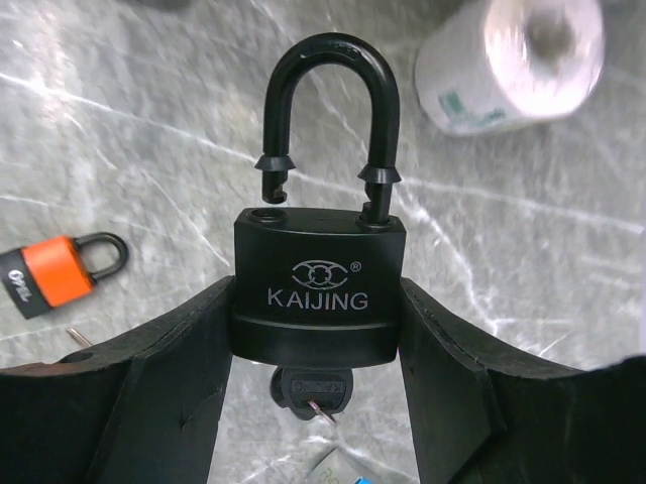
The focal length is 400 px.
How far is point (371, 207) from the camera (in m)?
0.121
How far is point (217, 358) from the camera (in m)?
0.121
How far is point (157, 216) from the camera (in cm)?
29.0
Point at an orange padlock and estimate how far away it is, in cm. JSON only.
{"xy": [45, 274], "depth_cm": 25.4}
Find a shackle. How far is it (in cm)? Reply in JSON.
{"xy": [333, 47], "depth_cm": 10.9}
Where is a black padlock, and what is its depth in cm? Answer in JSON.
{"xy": [319, 269], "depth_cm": 11.9}
